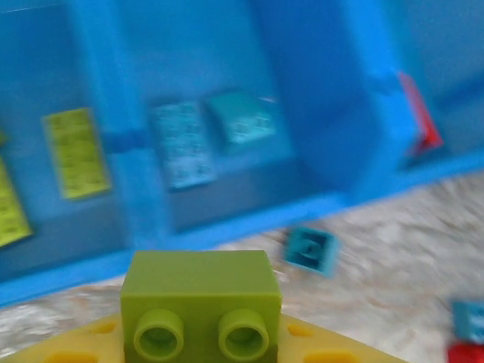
### If the picture were reflected across its vertical centre line, is the teal lego at (313, 250) then to the right or left of the yellow-green lego at (200, 300)? Answer in JSON.
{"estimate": "left"}

### If the teal lego at (313, 250) tows the yellow-green lego at (200, 300) behind it, which way is the pair heading in the image, left or right? Answer in JSON.
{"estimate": "right"}

### In a re-render with exponential distance fog, which would show stronger contrast, the teal lego at (313, 250) or the yellow-green lego at (200, 300)? Answer in JSON.
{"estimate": "the yellow-green lego"}

### Which would a lidar pulse from the camera bounce back from sooner: the yellow-green lego at (200, 300) or the teal lego at (313, 250)? Answer in JSON.
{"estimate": "the yellow-green lego"}

